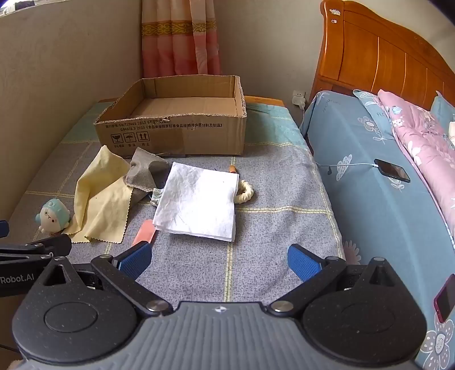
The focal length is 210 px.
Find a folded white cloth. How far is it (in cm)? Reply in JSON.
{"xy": [199, 199], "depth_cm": 27.0}
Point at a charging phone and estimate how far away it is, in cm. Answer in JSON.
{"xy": [392, 170], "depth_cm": 55.1}
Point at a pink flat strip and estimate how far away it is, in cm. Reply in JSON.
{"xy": [145, 231], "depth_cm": 25.2}
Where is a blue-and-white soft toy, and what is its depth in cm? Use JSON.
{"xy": [54, 216], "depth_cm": 22.2}
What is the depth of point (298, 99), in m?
1.237
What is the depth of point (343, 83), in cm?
94.8
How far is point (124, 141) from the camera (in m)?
0.324
